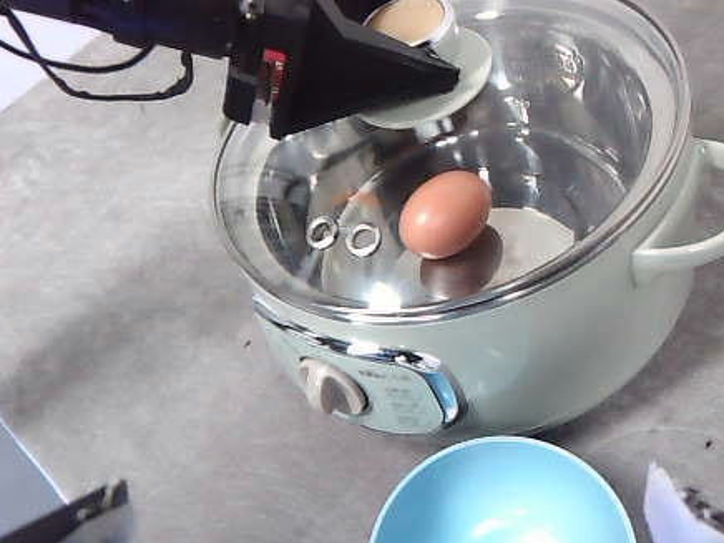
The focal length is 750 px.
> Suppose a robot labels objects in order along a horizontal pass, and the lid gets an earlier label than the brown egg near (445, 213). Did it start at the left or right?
Right
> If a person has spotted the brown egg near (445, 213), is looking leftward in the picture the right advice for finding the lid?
No
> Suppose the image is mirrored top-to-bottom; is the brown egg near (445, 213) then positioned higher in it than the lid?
Yes
